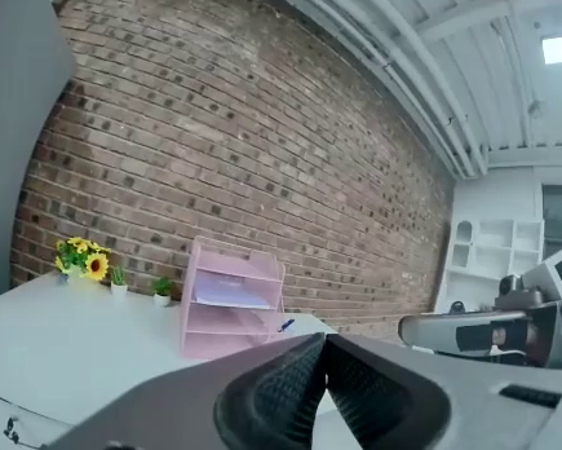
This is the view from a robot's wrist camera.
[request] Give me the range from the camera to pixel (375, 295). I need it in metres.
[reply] 1.29 m
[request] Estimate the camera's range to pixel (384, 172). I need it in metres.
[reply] 1.29 m
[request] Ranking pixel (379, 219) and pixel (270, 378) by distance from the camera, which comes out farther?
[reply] Pixel (379, 219)
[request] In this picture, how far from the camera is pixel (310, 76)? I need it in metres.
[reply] 1.00 m
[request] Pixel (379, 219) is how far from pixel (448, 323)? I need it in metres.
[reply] 1.31 m
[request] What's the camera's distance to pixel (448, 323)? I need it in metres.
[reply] 0.11 m
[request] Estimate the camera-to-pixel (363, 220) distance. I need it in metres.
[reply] 1.20 m
